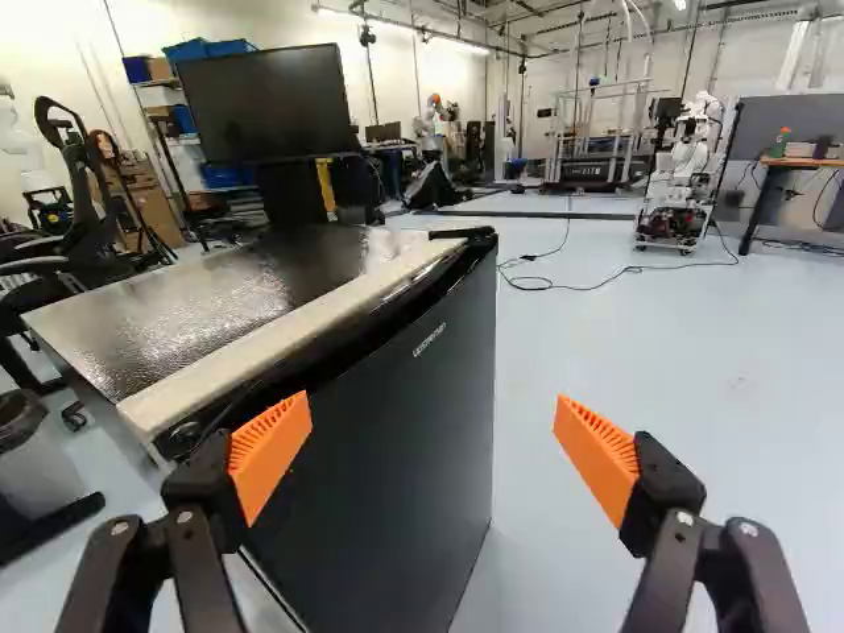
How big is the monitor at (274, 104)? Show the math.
True size ≈ 158.5 cm
Edge pixels: (193, 114), (346, 97)
Apparent size = sqrt((346 - 193)^2 + (114 - 97)^2) = 154 px
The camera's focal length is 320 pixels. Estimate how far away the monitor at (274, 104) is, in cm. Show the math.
Distance from the camera = focal length * true size / apparent size = 320 * 158.5 / 154 = 329.4 cm
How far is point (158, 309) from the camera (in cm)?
32.8
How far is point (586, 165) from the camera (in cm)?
533.9
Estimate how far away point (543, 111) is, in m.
7.823
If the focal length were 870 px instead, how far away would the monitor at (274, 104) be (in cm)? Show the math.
Distance from the camera = focal length * true size / apparent size = 870 * 158.5 / 154 = 895.4 cm
